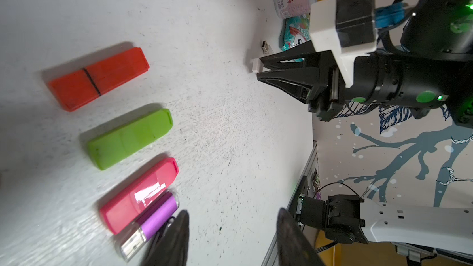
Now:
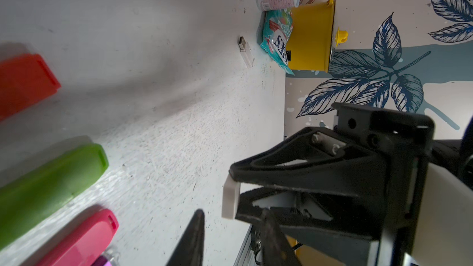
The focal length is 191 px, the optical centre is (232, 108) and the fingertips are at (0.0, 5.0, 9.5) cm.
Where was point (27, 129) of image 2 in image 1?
[132, 92]
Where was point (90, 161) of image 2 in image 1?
[163, 118]
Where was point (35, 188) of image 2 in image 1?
[137, 126]
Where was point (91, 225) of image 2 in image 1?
[164, 163]
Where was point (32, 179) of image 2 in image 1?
[135, 122]
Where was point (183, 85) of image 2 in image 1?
[219, 77]
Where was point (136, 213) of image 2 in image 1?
[188, 169]
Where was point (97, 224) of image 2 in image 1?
[167, 163]
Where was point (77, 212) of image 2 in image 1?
[154, 155]
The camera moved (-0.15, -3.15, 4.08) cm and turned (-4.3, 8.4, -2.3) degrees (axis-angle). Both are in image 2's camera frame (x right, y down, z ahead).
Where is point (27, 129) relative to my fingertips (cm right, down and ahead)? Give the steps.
Same point in image 1: (132, 92)
Lens distortion: small
Corrected for the turn = (132, 92) rotated by (4.3, -8.4, 2.3) degrees = (93, 70)
Shift in x = 93 - 27 = 66 px
Pixels from centre = 93 - 232 = -139 px
Depth = (focal length · move right - pixels from centre · move ahead) / shift = (191 · (-0.15) - (-139) · 4.08) / 66 = (-28.65 - (-567.12)) / 66 = 538.47 / 66 = 8.2 cm
Right of the camera = (x - centre x) · depth / focal length = (27 - 232) · 8.2 / 191 = -8.8 cm
Down from the camera = (y - centre y) · depth / focal length = (129 - 108) · 8.2 / 191 = 0.9 cm
From the fingertips = (right, down, depth) - fingertips = (-8.8, 0.9, 8.2) - (0.0, 5.0, 9.5) = (-8.8, -4.1, -1.3) cm
Would the fingertips close on that exact spot? no
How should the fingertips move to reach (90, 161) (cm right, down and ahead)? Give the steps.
Same point in image 1: (163, 118)
Lens distortion: small
Corrected for the turn = (163, 118) rotated by (4.3, -8.4, 2.3) degrees = (129, 100)
Shift in y = 100 - 161 = -61 px
Pixels from centre = 100 - 108 = -8 px
Depth = (focal length · move down - pixels from centre · move ahead) / shift = (191 · (-3.15) - (-8) · 4.08) / (-61) = (-601.65 - (-32.64)) / (-61) = -569.01 / (-61) = 9.3 cm
Right of the camera ≈ -6.9 cm
Down from the camera ≈ 2.4 cm
From the fingertips = (right, down, depth) - fingertips = (-6.9, 2.4, 9.3) - (0.0, 5.0, 9.5) = (-6.9, -2.6, -0.2) cm
Would the fingertips close on that exact spot? no
